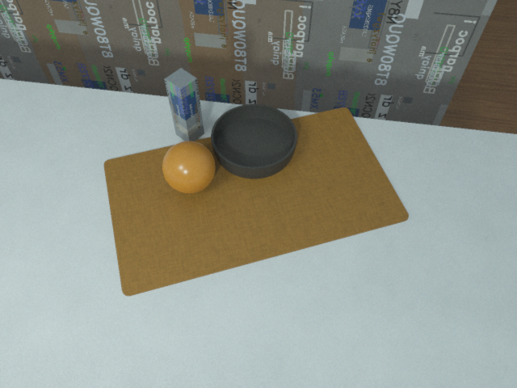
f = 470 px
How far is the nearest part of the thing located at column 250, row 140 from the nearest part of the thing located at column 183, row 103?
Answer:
Roughly 1.7 centimeters
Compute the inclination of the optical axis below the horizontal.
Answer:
Roughly 55°
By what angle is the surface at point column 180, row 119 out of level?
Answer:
Roughly 90°
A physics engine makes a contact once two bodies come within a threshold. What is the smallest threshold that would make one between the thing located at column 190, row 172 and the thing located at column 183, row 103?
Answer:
Roughly 3.2 centimeters
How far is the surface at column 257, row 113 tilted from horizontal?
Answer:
Roughly 83°
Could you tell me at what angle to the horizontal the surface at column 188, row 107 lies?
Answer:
Roughly 90°
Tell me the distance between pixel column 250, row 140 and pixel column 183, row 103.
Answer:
Roughly 11.4 centimeters
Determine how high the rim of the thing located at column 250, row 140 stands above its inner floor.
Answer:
Roughly 2.4 centimeters
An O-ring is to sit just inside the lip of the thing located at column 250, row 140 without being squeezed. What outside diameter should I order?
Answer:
Roughly 11.1 centimeters
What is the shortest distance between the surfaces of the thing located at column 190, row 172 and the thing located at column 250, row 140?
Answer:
Roughly 1.2 centimeters
